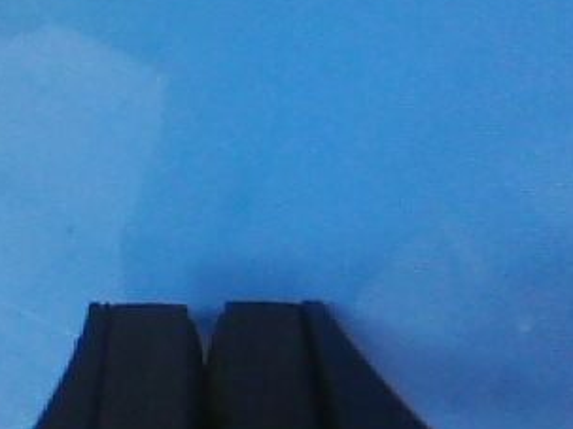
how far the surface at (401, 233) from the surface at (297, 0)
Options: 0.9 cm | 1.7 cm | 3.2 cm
3.2 cm
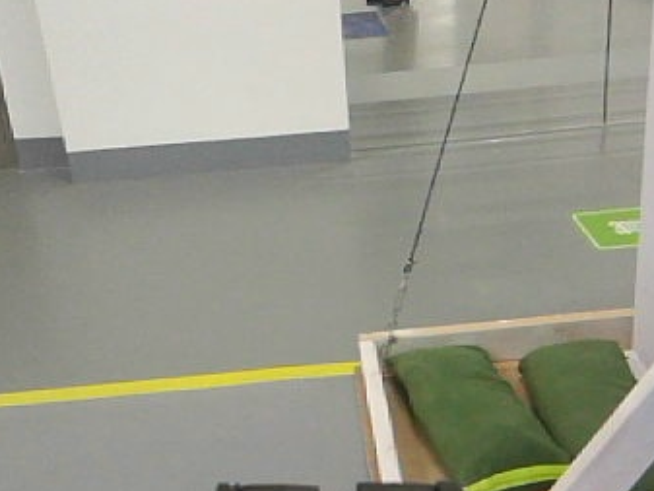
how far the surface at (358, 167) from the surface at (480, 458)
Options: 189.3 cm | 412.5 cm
189.3 cm
